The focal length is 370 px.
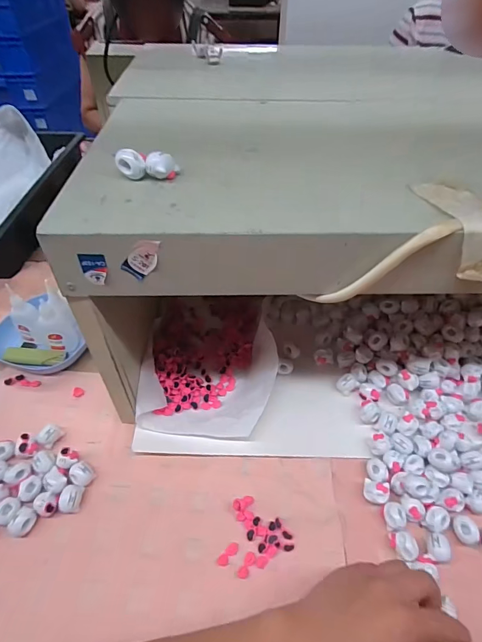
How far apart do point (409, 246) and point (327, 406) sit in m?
0.302

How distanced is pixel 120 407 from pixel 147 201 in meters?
0.242

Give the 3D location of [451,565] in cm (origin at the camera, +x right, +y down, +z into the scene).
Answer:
(20.0, 23.3, 35.4)

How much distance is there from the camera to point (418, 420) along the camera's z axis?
0.438 meters

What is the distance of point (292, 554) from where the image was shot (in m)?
0.363

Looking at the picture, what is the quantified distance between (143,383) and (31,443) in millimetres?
142

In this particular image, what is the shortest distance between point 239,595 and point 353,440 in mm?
252

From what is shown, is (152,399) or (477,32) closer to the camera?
(152,399)

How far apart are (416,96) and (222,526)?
659 millimetres

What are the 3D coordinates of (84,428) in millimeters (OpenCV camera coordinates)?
(-192, 132, 456)

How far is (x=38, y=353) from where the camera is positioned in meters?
0.527

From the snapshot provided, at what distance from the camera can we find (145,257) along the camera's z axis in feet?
0.920

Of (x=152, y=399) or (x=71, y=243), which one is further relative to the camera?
(x=152, y=399)

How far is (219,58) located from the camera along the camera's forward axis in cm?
60.7

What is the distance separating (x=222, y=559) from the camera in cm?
36.2

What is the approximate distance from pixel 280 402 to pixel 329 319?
0.142 meters

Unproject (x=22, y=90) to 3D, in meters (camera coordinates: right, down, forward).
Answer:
(-1.126, -1.186, 1.917)

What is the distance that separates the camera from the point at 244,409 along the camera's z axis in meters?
0.441

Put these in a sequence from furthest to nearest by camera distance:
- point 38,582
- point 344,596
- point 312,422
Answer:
1. point 312,422
2. point 38,582
3. point 344,596

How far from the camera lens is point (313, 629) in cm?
26.3

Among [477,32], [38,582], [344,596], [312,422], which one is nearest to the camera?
[344,596]

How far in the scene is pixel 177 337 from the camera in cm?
52.9

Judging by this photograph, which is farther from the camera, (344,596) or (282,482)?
(282,482)
